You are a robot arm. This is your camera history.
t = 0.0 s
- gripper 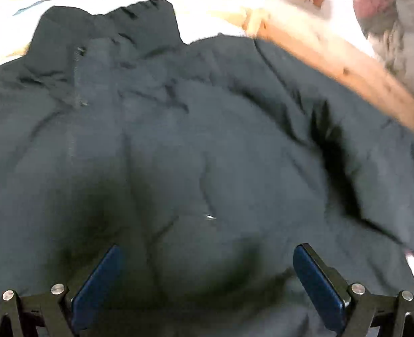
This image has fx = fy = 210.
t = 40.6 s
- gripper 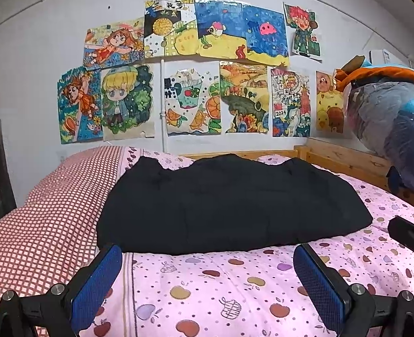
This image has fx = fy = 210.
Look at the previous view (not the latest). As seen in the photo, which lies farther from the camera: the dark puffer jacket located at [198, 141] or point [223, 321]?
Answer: the dark puffer jacket located at [198, 141]
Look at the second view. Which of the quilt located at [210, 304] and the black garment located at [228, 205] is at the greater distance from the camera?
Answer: the black garment
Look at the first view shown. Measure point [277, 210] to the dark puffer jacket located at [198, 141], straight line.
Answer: roughly 87 mm
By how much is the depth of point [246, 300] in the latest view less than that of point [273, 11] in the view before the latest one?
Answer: 329 mm
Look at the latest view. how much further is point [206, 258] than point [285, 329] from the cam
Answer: roughly 130 mm
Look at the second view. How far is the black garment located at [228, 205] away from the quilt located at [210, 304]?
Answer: roughly 164 mm
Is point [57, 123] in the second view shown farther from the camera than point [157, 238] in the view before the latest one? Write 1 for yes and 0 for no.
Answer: 1
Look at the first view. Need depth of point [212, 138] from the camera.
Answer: roughly 178 mm
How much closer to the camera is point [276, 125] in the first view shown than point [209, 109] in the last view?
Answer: 778 mm
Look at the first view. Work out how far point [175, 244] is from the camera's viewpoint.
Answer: roughly 126 mm
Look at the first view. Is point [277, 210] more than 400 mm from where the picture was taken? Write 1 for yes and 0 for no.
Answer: 0
